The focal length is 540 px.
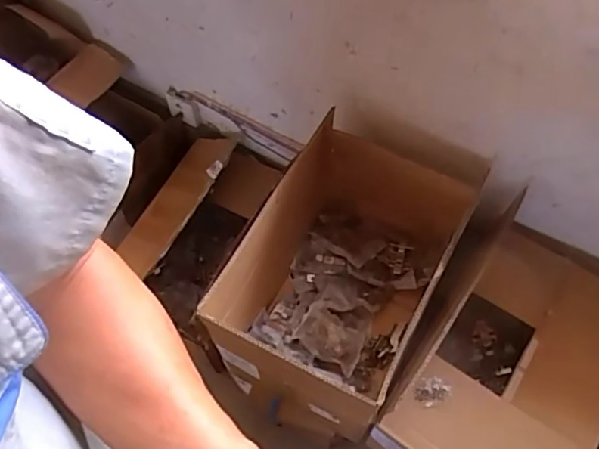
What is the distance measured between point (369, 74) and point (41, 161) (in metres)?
0.80

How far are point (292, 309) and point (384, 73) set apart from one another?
55.1cm

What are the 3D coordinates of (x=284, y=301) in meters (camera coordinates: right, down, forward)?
(-0.034, 0.176, 1.249)

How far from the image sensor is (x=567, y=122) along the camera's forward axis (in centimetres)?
87.3

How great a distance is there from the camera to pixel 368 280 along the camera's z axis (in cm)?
127.3

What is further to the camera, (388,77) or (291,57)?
(291,57)

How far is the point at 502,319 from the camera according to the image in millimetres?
1101

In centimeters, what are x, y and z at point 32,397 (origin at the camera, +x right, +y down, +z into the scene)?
(-19.3, 12.5, 39.8)

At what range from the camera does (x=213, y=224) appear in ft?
4.71

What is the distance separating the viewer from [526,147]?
3.154ft

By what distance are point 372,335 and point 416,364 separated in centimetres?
41.9

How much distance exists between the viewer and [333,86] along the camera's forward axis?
1.09m

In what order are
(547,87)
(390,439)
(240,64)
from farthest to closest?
1. (240,64)
2. (390,439)
3. (547,87)

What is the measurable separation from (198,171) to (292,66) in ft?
1.37

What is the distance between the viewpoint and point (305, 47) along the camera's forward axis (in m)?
1.05

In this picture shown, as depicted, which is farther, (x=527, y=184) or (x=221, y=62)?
(x=221, y=62)

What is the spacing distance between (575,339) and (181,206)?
2.911ft

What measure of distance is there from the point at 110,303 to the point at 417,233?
36.92 inches

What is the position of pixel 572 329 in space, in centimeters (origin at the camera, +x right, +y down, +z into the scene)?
(51.3, 19.8, 103.7)

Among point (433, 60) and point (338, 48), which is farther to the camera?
point (338, 48)

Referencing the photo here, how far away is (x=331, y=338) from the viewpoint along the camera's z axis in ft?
3.83

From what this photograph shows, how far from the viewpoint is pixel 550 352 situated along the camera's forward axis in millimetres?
1019

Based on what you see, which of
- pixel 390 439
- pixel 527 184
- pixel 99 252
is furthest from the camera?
pixel 527 184
